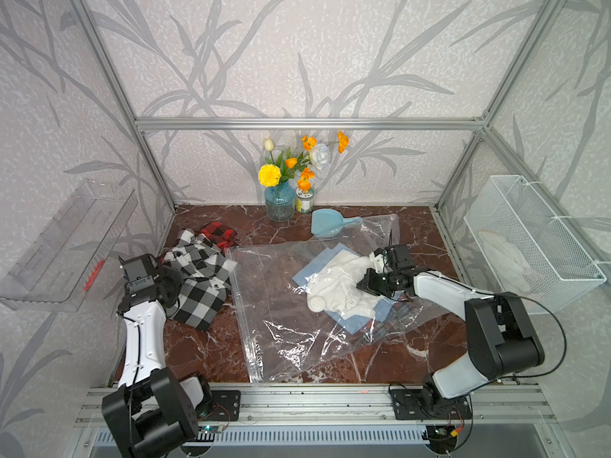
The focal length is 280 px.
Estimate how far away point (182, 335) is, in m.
0.88
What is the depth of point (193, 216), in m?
1.20
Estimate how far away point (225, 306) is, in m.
0.94
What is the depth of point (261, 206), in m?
1.24
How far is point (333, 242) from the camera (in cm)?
111.2
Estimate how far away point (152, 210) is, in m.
1.13
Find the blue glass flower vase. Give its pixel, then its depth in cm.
(280, 207), 110.0 cm
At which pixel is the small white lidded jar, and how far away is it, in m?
(304, 204), 1.175 m
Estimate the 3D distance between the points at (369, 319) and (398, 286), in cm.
21.1
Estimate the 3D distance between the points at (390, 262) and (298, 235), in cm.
43.6
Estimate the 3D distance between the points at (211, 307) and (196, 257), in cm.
17.1
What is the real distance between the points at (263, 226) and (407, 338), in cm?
66.0
